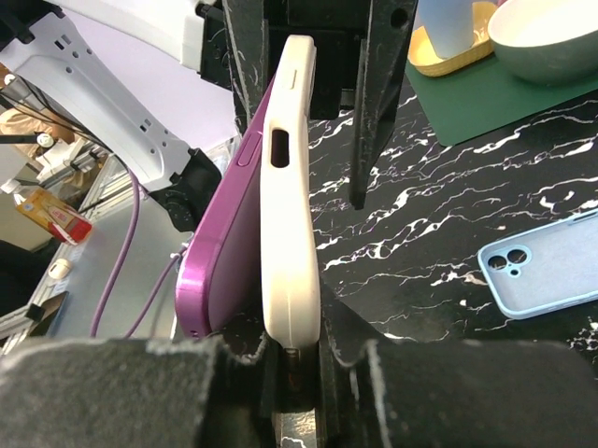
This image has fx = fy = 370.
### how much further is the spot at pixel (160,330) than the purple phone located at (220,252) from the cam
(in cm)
How much farther the spot at pixel (160,330) is than the purple phone located at (220,252) from the camera: 43.5 centimeters.

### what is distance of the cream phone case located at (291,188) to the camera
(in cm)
The depth of the cream phone case located at (291,188) is 9.0 centimeters.

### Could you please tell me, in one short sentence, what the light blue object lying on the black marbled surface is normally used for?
It is a phone case, normally used to protect a phone from knocks and scratches.

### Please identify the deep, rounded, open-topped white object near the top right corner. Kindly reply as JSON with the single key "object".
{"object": "bowl"}

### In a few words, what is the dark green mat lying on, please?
The black marbled surface

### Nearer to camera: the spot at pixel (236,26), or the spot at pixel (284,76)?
The nearer to the camera, of the spot at pixel (236,26) and the spot at pixel (284,76), is the spot at pixel (284,76).

